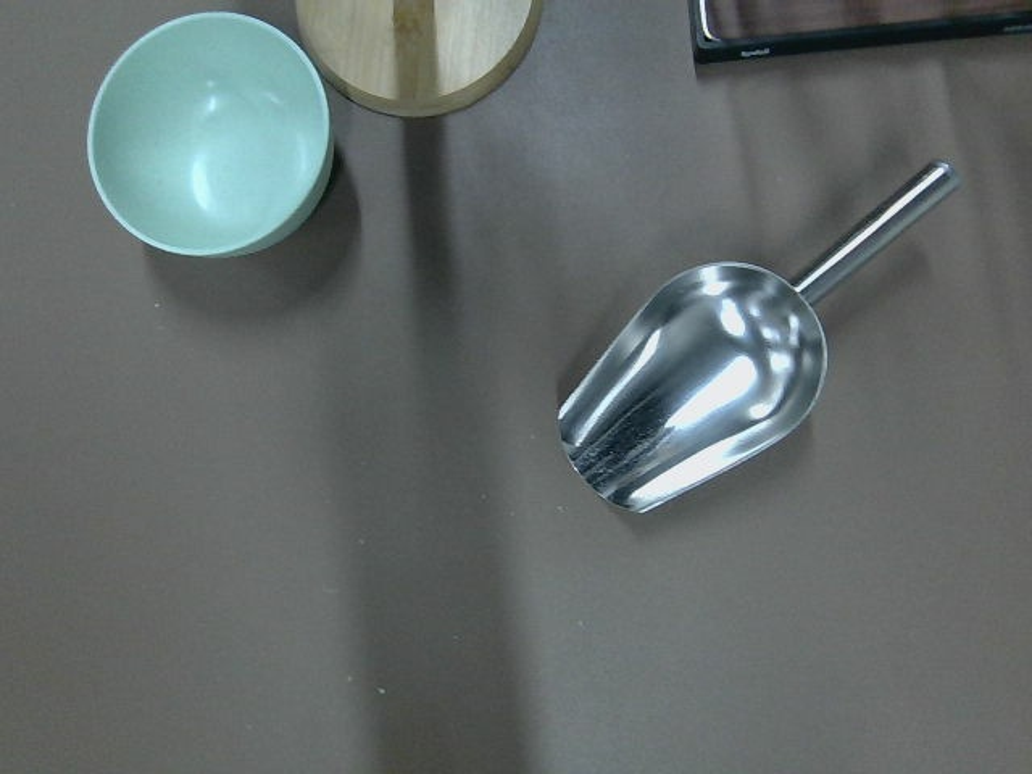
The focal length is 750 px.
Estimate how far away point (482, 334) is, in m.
0.43
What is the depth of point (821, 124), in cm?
42.8
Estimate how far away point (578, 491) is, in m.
0.42
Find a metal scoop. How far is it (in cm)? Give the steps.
Position in the image: (711, 374)
Endpoints: (596, 489), (884, 202)
Apparent size = √((884 - 596)² + (489 - 202)²) = 407 px
Physical size ≈ 20.9 cm
Depth = focal length · physical size / apparent size = 750 · 20.9 / 407 = 38.5 cm
